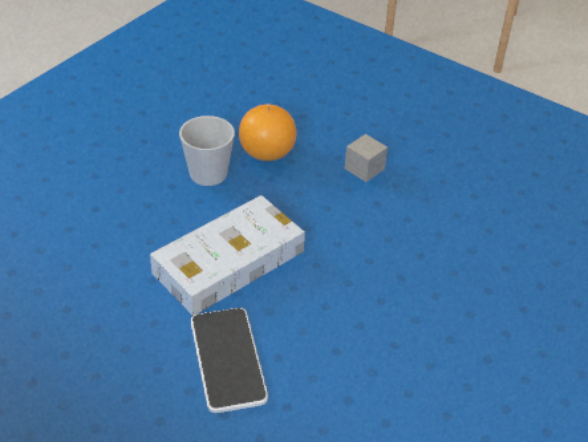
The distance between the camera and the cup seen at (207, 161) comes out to 1.259 m.
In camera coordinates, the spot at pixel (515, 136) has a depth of 1.409 m.
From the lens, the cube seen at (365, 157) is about 1.293 m away.
